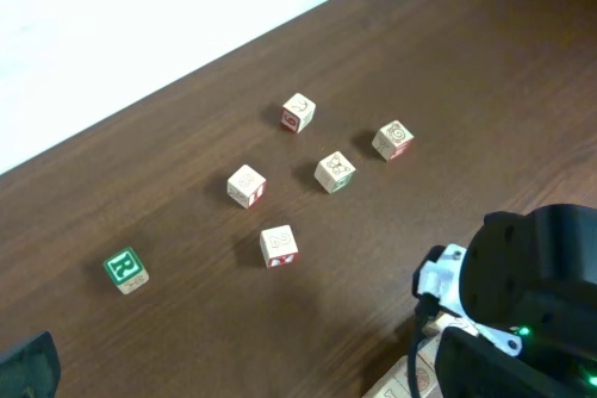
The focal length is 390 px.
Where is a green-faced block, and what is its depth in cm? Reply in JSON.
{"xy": [125, 271], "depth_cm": 37.0}
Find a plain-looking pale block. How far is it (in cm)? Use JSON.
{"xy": [247, 182], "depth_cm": 41.9}
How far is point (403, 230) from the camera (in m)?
0.435
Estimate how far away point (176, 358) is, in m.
0.365
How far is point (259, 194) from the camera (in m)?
0.439
